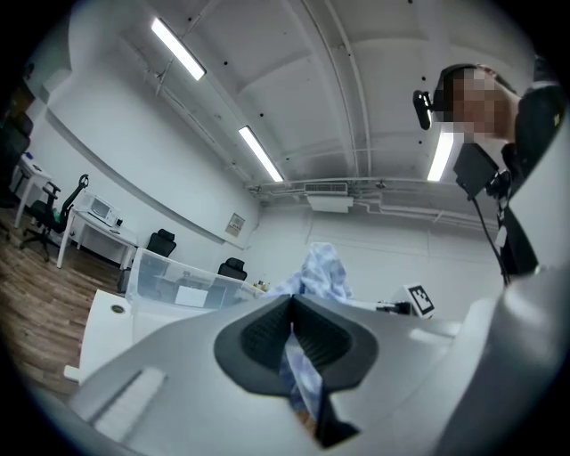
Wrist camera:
Compute the depth of the point at (174, 177) in camera coordinates. (Unit: centimeters) Answer in a sentence. -> The range from the camera to the point at (174, 177) is 212 cm.
depth of the point at (342, 126)
(Unit: centimeters) Answer in a sentence. -> Looking through the camera, the point at (342, 126) is about 171 cm away.
Depth estimate for the point at (190, 183), please. (Unit: centimeters) Answer in a sentence. -> By my estimate, the point at (190, 183) is 242 cm from the camera.
